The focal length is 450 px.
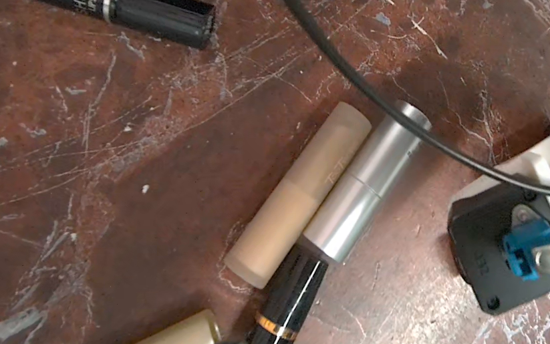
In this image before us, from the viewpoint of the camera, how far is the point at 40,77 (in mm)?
224

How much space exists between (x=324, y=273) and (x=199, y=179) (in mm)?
69

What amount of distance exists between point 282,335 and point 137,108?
112 mm

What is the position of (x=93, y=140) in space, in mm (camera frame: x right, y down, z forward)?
(-73, -14, 223)

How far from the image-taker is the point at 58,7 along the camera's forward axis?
0.21m

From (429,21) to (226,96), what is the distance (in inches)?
4.38

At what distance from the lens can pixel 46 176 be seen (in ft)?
0.73

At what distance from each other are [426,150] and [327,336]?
0.315 feet

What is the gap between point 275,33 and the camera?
0.741ft

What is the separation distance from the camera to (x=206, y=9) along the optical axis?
0.21m

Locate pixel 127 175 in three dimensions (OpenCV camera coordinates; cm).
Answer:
(-5.9, 0.0, 22.3)

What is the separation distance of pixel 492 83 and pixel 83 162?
19.9cm

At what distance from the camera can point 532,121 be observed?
0.741 feet

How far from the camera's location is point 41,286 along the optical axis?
0.728ft

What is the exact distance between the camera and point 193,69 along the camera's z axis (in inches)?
8.85

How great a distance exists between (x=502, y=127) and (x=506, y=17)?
0.202 feet

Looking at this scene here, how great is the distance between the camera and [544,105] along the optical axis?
22.6cm

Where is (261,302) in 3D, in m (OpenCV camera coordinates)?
(-0.003, 0.054, 0.223)
